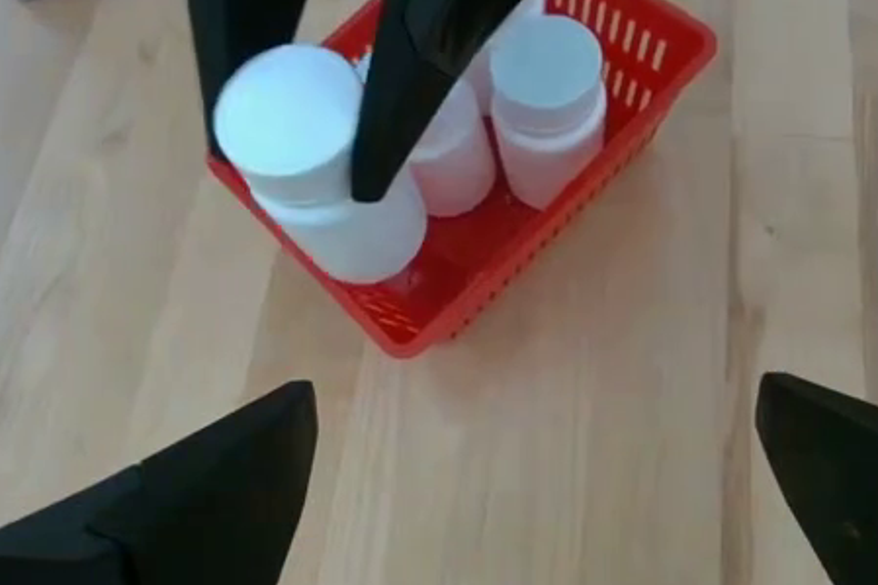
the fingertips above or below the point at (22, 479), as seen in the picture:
above
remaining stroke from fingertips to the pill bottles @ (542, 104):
0.105 m
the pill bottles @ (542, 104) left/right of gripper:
right
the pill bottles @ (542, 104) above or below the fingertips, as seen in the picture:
above
